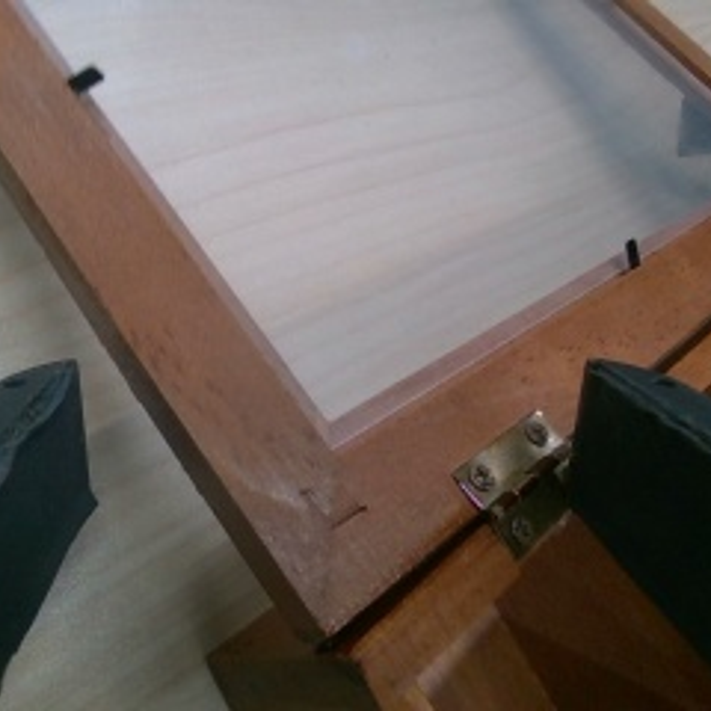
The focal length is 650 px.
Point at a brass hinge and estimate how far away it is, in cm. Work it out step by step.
Pixel: (508, 478)
Edge pixels: (495, 441), (557, 517)
Span in the image = sqrt((557 - 495)^2 + (517 - 441)^2) = 98 px
Physical span: about 1.3 cm
Distance = focal length * physical span / span in the image = 650 * 1.3 / 98 = 8.6 cm
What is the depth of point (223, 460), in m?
0.083
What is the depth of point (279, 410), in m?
0.087
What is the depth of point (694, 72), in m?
0.234
